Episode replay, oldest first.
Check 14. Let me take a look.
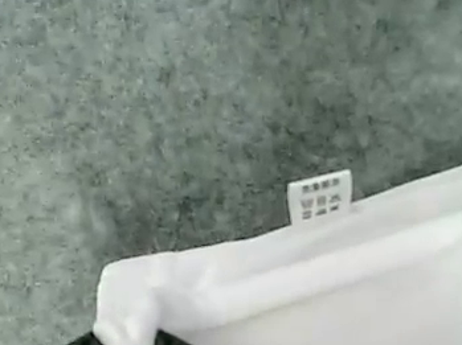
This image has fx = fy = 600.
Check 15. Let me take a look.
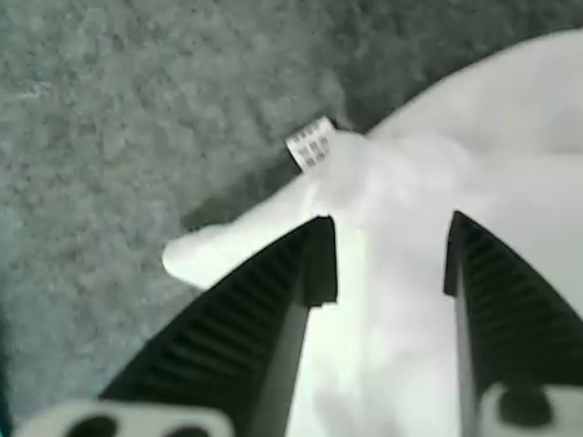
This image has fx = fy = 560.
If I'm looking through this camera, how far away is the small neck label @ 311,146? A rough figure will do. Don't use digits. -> Sixteen centimetres
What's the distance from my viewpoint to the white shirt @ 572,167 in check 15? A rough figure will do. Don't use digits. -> Sixteen centimetres
